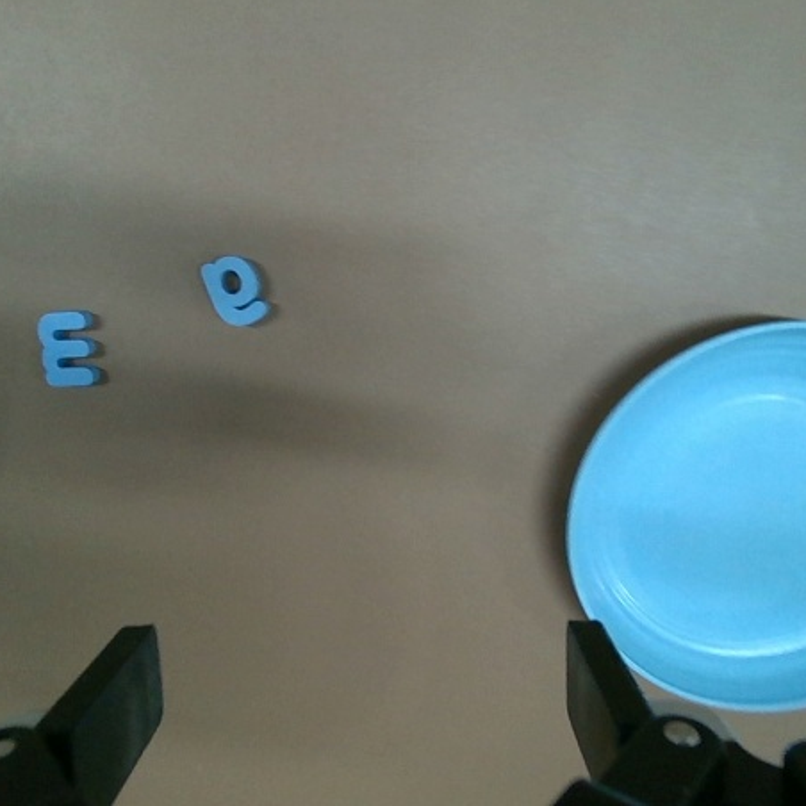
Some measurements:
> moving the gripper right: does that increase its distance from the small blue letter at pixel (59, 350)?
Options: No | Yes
Yes
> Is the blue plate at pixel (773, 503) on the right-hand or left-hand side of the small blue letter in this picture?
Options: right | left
right
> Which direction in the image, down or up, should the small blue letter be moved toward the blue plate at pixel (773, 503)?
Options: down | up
down
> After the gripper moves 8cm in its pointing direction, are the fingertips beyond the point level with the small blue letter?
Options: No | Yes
No
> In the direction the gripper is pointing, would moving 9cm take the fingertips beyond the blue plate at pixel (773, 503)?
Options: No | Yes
No
